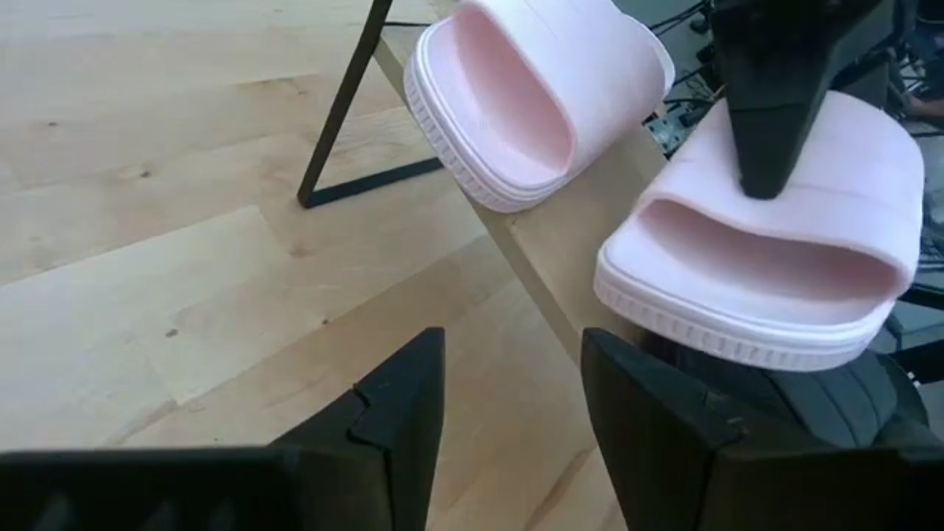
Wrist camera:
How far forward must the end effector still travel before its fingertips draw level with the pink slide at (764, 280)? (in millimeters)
73
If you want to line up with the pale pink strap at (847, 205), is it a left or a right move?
right
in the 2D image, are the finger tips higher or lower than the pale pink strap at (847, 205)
lower
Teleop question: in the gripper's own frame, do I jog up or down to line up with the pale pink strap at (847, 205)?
up
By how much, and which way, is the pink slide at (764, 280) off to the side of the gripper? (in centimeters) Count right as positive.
10
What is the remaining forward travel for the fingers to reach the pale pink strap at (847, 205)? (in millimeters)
66
